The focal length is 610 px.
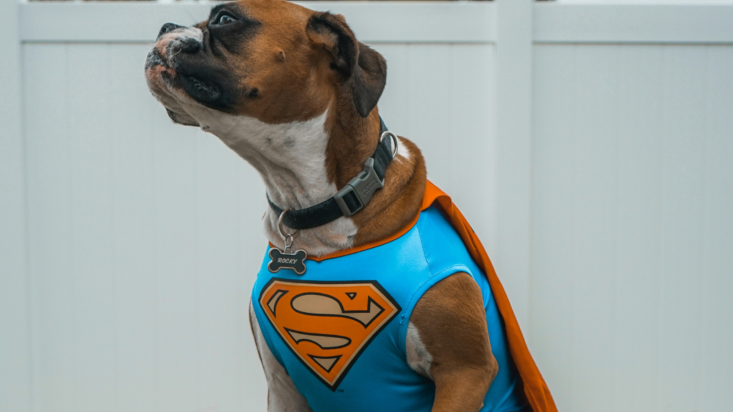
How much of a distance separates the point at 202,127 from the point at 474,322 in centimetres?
96

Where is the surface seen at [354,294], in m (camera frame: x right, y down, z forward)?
(-0.03, 0.24, 1.65)

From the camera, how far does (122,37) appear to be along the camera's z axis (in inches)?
126

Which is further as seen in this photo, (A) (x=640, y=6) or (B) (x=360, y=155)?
(A) (x=640, y=6)

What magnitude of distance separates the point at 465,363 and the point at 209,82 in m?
1.05

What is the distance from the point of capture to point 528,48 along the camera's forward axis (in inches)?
125

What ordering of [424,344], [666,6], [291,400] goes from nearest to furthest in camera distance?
[424,344] → [291,400] → [666,6]

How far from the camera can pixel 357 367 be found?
1708mm

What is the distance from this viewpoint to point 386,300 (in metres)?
1.64

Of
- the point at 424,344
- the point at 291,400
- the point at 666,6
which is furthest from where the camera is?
the point at 666,6

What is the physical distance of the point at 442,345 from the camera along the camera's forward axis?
65.9 inches

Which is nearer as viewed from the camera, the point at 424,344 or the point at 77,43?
the point at 424,344

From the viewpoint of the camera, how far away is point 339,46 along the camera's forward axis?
1738mm

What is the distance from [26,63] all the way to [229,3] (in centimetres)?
207

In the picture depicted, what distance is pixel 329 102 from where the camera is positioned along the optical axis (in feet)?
5.73

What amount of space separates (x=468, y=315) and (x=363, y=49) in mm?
825

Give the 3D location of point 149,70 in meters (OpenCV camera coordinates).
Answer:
(-0.60, -0.37, 1.64)

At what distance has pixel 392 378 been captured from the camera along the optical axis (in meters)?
1.74

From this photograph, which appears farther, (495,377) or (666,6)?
(666,6)

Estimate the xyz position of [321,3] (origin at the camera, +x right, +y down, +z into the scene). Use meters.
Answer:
(-0.24, -1.06, 3.14)

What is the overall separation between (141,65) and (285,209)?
6.20 ft

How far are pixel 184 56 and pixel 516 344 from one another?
1.31m

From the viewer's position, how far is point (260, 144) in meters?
1.74
